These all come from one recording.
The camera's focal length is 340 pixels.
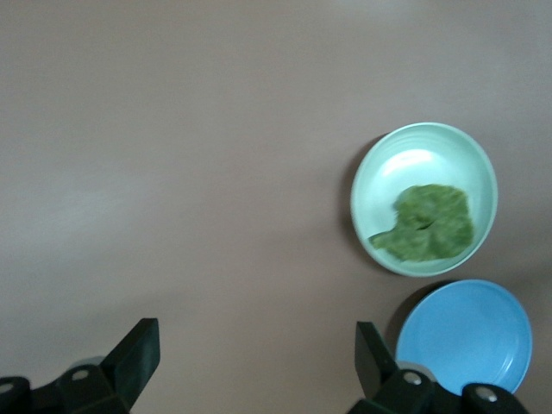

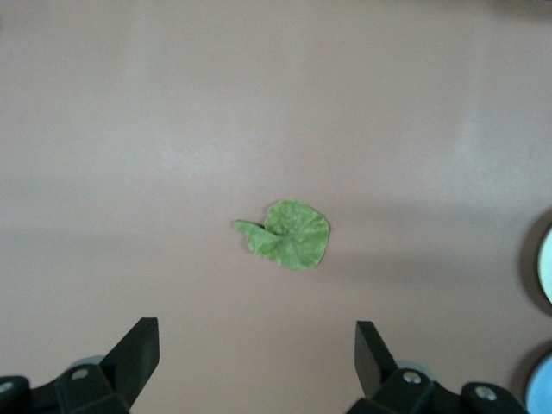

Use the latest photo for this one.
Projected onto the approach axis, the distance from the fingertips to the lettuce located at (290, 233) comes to 35.6 centimetres.
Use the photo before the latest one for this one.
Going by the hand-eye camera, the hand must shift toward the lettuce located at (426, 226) up.
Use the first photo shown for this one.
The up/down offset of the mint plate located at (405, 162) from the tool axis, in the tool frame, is 10.2 centimetres up.
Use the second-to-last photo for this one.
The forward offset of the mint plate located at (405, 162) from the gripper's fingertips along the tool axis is 30.2 centimetres.
